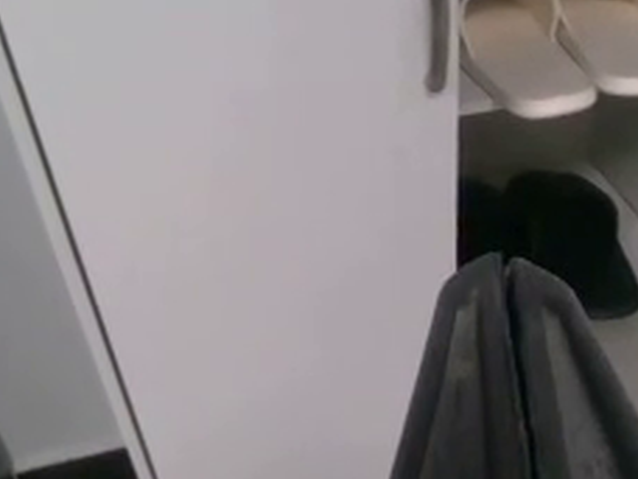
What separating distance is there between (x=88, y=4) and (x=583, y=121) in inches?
23.33

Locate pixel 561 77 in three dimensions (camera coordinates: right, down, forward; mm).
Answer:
(180, -119, 670)

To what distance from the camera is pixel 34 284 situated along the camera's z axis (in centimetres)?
94.7

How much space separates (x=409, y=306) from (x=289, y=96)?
0.201m

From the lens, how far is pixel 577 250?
828 millimetres

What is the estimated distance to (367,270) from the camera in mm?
658

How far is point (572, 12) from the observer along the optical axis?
0.731m

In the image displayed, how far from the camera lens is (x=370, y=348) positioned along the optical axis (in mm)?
706

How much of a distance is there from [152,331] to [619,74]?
1.269ft

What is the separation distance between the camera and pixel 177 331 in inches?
25.64

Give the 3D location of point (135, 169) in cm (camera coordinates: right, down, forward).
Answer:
(-10.8, -4.1, 57.3)

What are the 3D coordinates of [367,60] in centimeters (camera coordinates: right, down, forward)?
(3.2, -10.7, 56.5)

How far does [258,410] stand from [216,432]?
0.124ft

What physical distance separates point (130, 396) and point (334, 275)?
0.172 m

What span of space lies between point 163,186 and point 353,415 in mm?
269

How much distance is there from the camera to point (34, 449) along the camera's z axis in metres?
1.073

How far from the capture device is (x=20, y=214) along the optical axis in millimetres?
895

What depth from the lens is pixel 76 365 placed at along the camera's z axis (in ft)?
3.327
